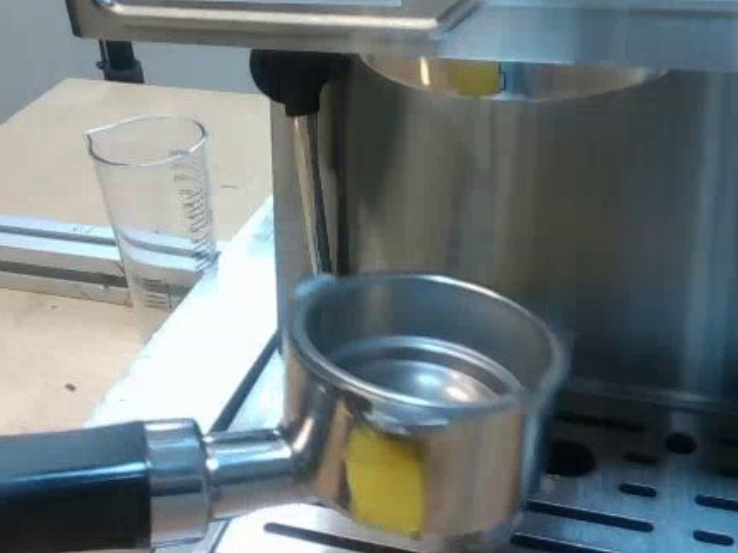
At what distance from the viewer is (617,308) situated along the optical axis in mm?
375

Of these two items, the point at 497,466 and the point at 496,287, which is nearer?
the point at 497,466

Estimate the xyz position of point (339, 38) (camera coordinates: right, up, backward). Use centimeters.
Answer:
(-0.7, 5.2, -22.9)

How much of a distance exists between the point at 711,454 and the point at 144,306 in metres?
0.268

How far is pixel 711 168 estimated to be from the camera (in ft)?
1.118

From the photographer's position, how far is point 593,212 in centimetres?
35.9

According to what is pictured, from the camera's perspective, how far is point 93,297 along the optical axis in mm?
564

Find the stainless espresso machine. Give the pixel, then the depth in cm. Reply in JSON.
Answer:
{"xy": [602, 193], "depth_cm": 35.5}

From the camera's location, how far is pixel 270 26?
23.2 cm

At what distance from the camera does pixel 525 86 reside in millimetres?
244

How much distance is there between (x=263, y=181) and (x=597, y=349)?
1.102 ft

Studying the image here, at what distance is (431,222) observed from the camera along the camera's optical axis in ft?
1.242

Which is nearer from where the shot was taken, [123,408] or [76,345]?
[123,408]

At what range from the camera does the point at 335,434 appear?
0.208 m

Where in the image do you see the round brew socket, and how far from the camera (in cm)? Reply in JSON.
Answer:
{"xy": [499, 70], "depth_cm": 24.2}

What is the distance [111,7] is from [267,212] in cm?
29.2

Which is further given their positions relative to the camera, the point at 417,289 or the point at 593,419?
the point at 593,419

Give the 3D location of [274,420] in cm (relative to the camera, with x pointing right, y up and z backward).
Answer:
(-3.6, -5.4, -39.0)
